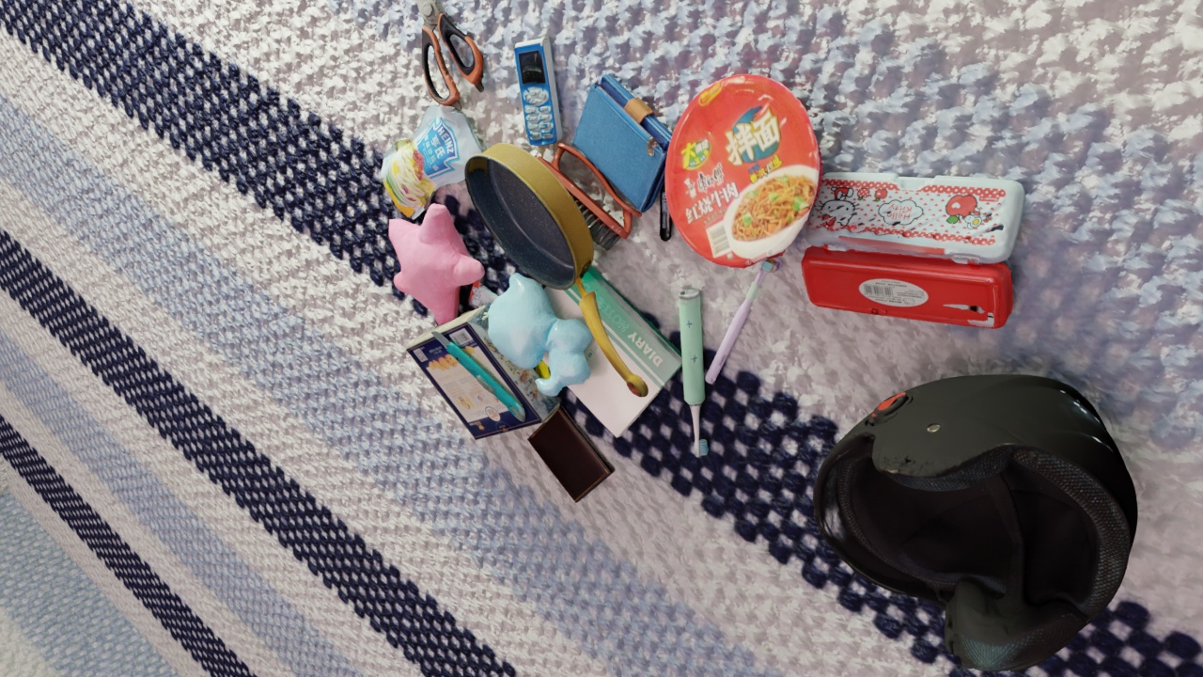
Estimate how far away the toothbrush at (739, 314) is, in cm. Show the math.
Opposite edges: (774, 258), (705, 380)
Physical size across the line of sight ≈ 16.5 cm
Size in pixels = √((774 - 705)² + (380 - 258)²) = 140 px
Focal length ≈ 860 px
Depth = focal length · physical size / size in pixels = 860 · 16.5 / 140 = 101.4 cm
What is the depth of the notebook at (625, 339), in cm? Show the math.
Opposite edges: (547, 288), (656, 397)
Physical size across the line of sight ≈ 20.1 cm
Size in pixels = √((656 - 547)² + (397 - 288)²) = 154 px
Depth = focal length · physical size / size in pixels = 860 · 20.1 / 154 = 112.2 cm
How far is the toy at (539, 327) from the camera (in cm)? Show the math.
Opposite edges: (499, 295), (586, 380)
Physical size across the line of sight ≈ 16.0 cm
Size in pixels = √((586 - 499)² + (380 - 295)²) = 122 px
Depth = focal length · physical size / size in pixels = 860 · 16.0 / 122 = 112.8 cm
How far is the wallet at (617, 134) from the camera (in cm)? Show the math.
Opposite edges: (585, 102), (663, 187)
Physical size across the line of sight ≈ 13.4 cm
Size in pixels = √((663 - 585)² + (187 - 102)²) = 115 px
Depth = focal length · physical size / size in pixels = 860 · 13.4 / 115 = 100.2 cm
